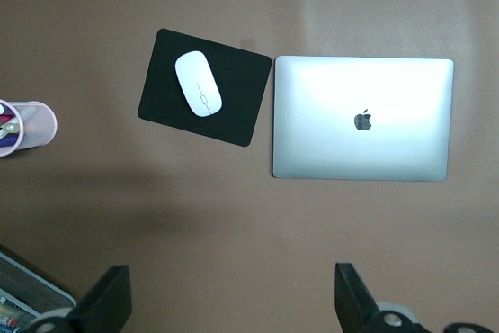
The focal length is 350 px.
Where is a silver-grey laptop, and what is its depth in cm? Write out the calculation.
Pixel: (356, 118)
Edges: (274, 116), (450, 120)
Size in pixels = sqrt((450 - 274)**2 + (120 - 116)**2) = 176 px
True size ~ 30.0 cm
Depth = focal length * true size / size in pixels = 350 * 30.0 / 176 = 59.7 cm
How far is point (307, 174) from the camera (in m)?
0.612
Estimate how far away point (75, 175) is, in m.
0.634
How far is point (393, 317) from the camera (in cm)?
10.4
